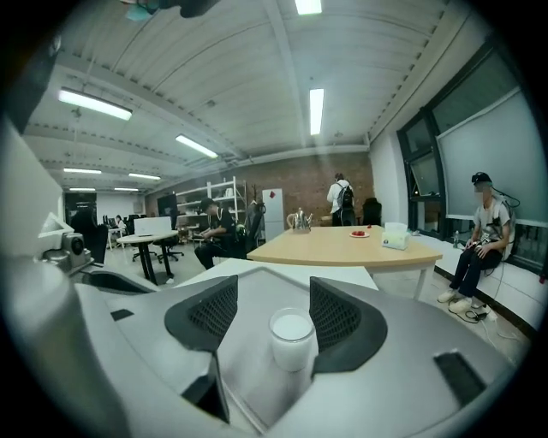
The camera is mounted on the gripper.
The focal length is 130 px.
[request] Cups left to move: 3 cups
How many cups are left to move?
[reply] There are 3 cups left to move.
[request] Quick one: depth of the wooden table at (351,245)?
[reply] 0.73m
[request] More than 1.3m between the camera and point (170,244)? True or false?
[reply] true
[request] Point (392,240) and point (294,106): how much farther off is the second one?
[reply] 1.46m
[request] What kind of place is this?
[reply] An indoor office or workshop
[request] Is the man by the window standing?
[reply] No, he is sitting.
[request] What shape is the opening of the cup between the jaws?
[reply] The opening of the cup is round.
